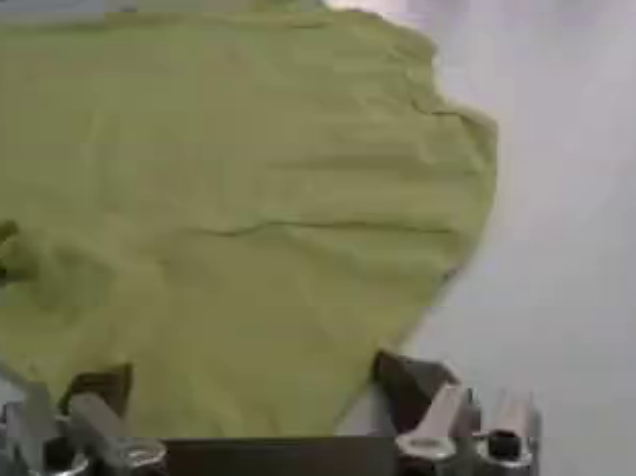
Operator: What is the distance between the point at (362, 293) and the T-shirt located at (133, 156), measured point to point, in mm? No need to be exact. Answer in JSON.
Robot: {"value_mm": 148}
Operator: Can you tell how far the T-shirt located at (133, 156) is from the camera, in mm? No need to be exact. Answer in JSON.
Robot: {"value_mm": 329}
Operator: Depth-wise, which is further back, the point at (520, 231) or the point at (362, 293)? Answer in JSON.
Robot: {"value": "point at (520, 231)"}
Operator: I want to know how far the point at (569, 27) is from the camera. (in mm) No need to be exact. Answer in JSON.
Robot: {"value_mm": 486}
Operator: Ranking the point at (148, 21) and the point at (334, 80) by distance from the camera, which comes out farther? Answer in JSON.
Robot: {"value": "point at (148, 21)"}
